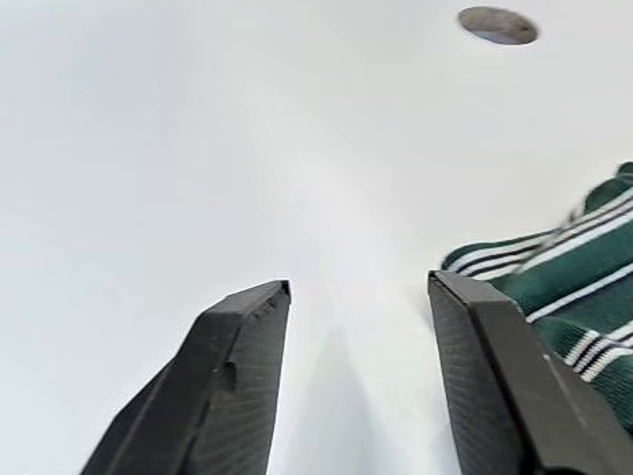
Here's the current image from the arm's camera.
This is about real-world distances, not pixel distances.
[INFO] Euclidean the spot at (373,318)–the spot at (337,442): 50 mm
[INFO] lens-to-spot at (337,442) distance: 128 mm
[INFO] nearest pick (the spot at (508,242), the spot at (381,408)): The spot at (381,408)
